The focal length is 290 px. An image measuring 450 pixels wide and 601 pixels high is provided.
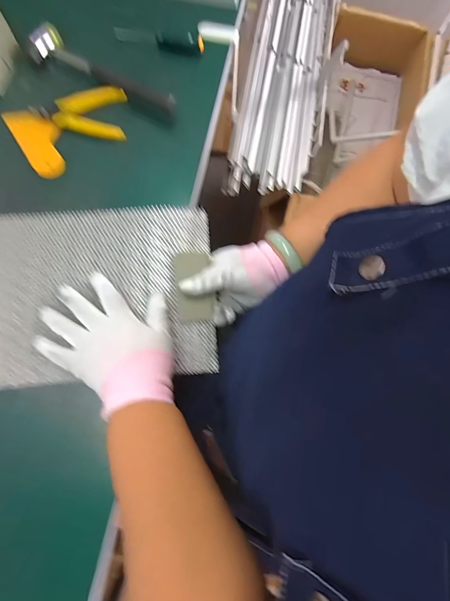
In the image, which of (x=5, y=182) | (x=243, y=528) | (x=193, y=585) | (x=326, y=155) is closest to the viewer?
(x=193, y=585)

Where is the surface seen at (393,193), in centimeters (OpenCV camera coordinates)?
(17.5, -11.1, 30.5)

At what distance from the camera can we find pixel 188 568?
0.205 metres

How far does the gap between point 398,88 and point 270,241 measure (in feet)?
2.763

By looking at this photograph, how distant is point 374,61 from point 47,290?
1.007m

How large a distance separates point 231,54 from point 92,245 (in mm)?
373

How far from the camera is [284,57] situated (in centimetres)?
66.5

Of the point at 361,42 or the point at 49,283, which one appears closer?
the point at 49,283

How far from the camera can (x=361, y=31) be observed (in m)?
0.729

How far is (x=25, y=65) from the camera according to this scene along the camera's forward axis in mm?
427

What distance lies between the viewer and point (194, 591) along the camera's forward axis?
0.646 feet

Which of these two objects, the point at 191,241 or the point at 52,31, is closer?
the point at 191,241

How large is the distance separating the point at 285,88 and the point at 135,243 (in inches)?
24.06

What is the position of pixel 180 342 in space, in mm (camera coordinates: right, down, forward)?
(-52, 49, 343)

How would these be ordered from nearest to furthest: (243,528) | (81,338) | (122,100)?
(243,528) < (81,338) < (122,100)

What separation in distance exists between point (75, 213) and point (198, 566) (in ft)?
1.212

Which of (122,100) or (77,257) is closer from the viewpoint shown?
(77,257)

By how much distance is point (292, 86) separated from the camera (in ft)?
2.258

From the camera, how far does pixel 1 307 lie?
1.134 ft

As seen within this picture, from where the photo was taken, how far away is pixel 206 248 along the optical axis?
0.374 metres

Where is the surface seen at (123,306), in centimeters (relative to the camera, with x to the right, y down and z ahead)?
(-11.2, 0.6, 32.6)

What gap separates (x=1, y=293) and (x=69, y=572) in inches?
16.51

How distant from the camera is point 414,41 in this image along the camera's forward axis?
738 mm
